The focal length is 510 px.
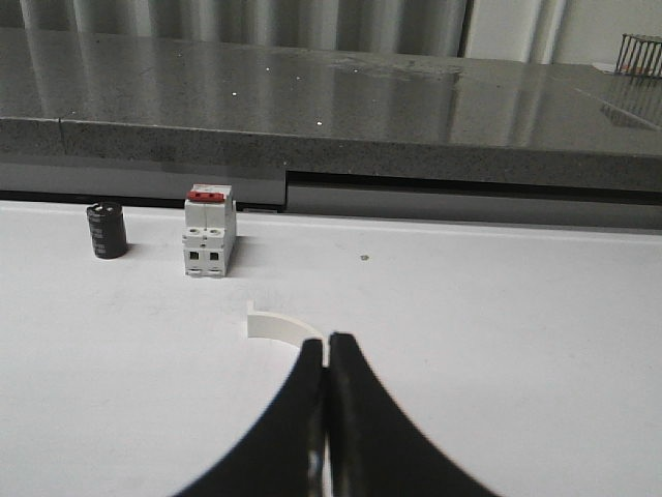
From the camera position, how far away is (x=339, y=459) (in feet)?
0.312

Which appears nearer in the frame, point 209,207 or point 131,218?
point 209,207

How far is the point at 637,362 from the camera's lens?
40.4 cm

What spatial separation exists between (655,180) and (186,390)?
538mm

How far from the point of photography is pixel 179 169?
1.846ft

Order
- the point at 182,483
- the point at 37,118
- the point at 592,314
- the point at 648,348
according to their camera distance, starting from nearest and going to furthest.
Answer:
the point at 182,483 → the point at 648,348 → the point at 592,314 → the point at 37,118

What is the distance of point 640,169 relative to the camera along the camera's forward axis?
0.564 m

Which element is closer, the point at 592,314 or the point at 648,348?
the point at 648,348

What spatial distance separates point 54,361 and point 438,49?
1.035m

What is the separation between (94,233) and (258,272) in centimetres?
15.2

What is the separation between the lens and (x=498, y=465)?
0.311 metres

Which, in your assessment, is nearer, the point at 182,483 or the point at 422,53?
the point at 182,483

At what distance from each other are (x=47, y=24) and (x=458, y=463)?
3.897 feet

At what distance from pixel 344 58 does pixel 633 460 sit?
85.2 cm

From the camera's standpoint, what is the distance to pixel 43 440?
305 millimetres

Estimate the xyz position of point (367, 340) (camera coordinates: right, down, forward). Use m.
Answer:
(0.032, 0.082, 0.404)

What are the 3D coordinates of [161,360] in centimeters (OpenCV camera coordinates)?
(-12.0, 9.0, 37.0)

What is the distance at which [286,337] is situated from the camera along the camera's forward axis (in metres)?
0.392

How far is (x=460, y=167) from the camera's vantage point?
21.99 inches

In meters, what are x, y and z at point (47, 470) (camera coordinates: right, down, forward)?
(-0.157, 0.131, 0.288)

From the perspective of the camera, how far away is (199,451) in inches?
12.02

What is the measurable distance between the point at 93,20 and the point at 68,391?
98.5cm

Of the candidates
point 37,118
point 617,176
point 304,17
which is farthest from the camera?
point 304,17
